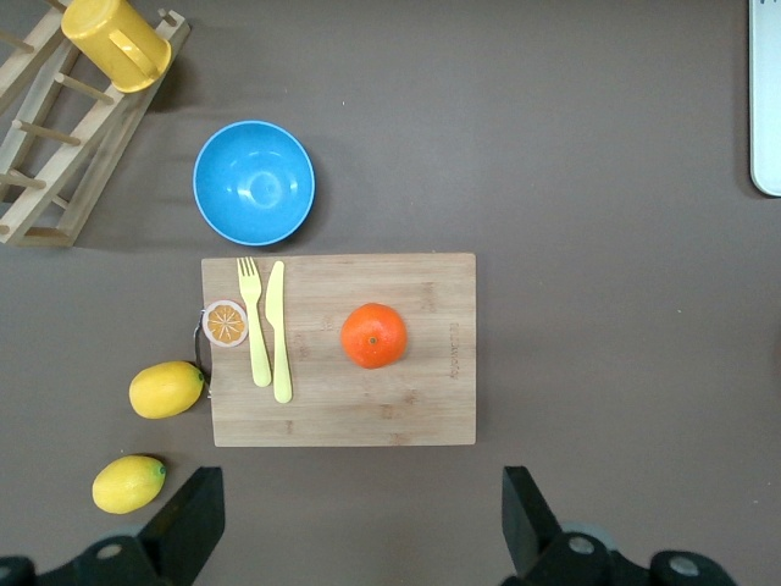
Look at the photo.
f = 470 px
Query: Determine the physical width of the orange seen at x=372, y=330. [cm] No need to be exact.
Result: 7 centimetres
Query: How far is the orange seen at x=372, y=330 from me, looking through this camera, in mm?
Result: 514 millimetres
